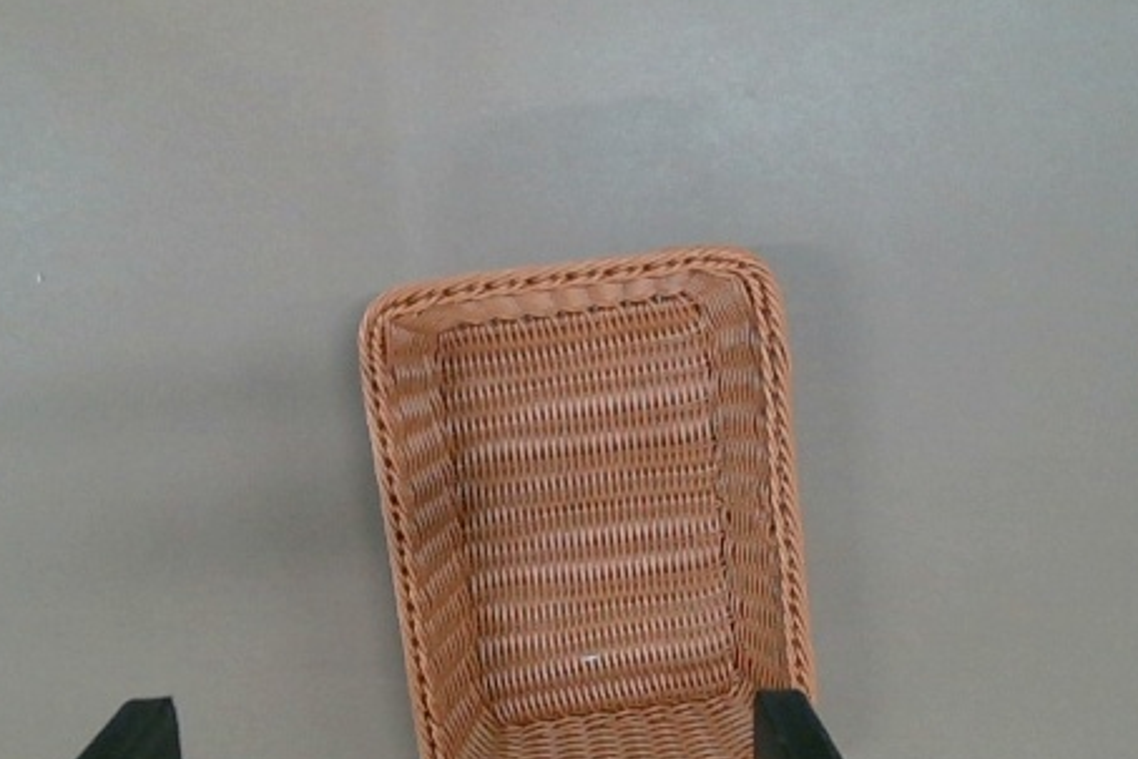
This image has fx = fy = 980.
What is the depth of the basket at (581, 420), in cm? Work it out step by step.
Real span ≈ 24.2 cm
Opposite edges: (392, 561), (796, 512)
Span in the image = sqrt((796 - 392)^2 + (561 - 512)^2) = 407 px
Depth = focal length * real span / span in the image = 980 * 24.2 / 407 = 58.3 cm
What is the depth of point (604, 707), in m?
0.652
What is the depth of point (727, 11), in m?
0.584
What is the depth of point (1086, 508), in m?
0.619
